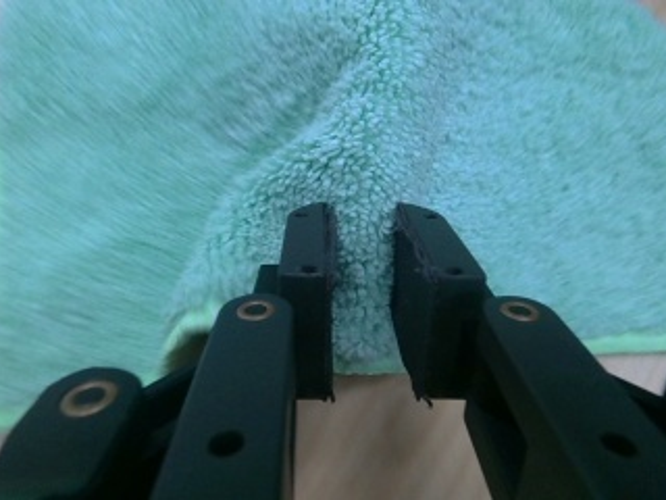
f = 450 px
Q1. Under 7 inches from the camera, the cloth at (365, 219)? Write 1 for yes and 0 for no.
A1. 1

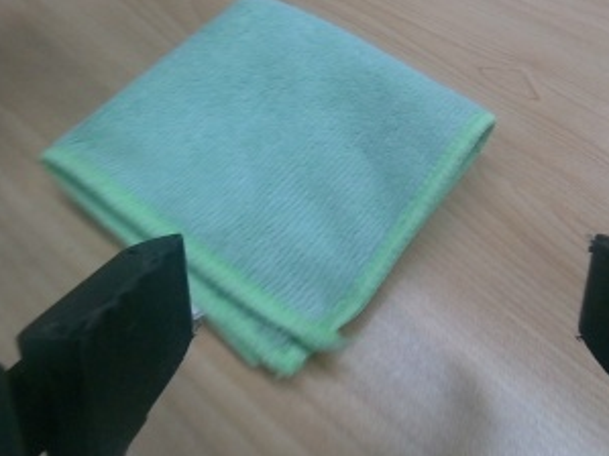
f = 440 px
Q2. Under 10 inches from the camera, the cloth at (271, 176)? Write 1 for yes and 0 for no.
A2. 1

